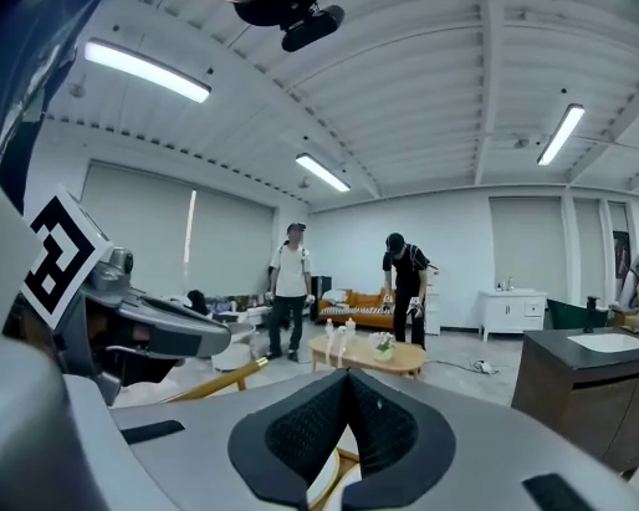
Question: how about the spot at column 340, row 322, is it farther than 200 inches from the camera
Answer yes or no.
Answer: No.

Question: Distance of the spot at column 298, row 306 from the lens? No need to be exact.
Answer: 2.18 meters.

